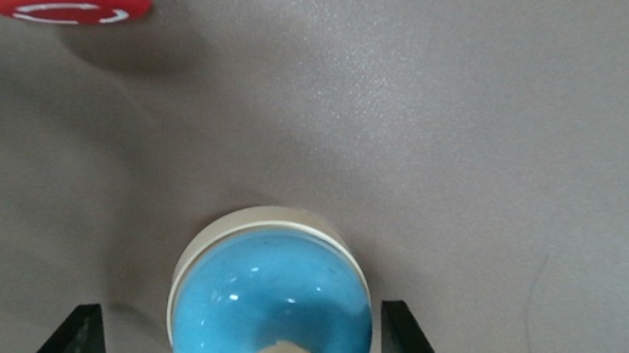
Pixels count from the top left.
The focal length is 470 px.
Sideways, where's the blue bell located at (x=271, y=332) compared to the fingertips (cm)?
It's 1.0 centimetres right.
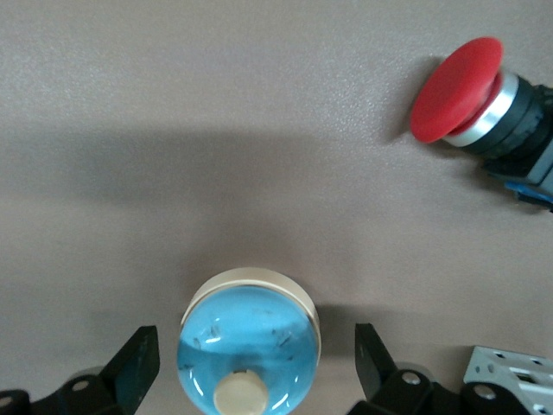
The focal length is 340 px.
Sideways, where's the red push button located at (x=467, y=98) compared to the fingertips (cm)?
It's 7.0 centimetres right.
